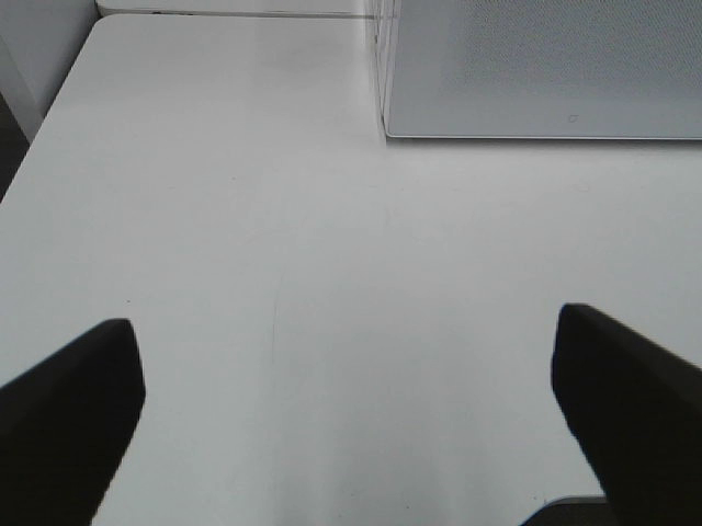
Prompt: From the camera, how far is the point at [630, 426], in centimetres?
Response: The point at [630, 426] sits about 10 cm away.

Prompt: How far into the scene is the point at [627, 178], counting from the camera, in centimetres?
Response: Approximately 50 cm.

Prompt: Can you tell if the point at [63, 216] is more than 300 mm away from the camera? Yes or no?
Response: Yes.

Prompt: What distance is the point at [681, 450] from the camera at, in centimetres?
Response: The depth is 8 cm.

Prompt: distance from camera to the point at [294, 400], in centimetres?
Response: The point at [294, 400] sits about 35 cm away.

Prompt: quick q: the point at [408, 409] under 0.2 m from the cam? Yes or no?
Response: No.

